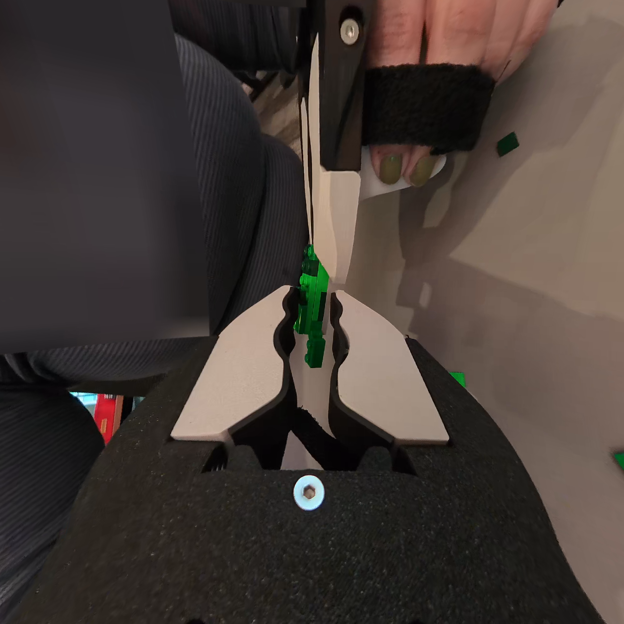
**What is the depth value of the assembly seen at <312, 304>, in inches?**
5.5 inches

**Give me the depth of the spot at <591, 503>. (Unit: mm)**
106 millimetres

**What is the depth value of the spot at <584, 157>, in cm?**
11.7 centimetres

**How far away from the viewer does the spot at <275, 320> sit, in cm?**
10.1 centimetres

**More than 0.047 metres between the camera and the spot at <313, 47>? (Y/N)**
Y

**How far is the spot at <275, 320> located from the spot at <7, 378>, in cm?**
23.3 centimetres

